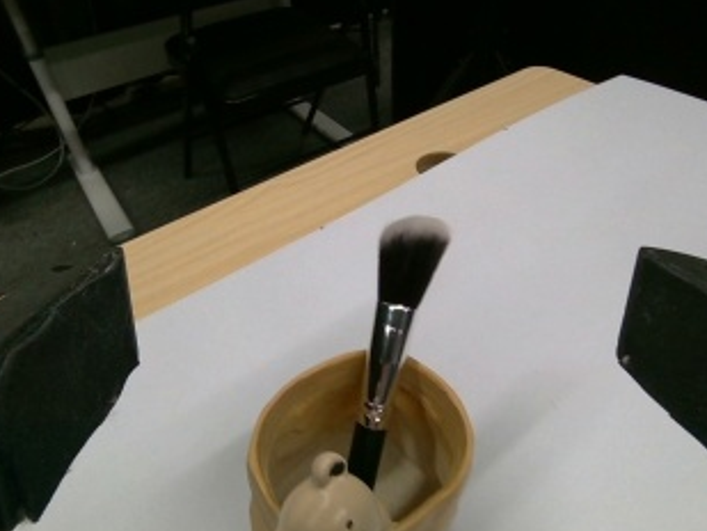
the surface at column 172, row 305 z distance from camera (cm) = 30
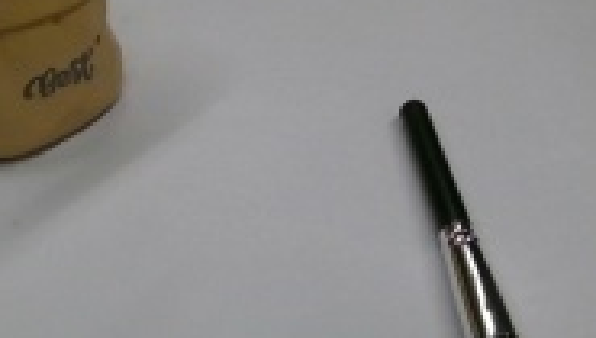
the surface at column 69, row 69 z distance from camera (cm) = 27
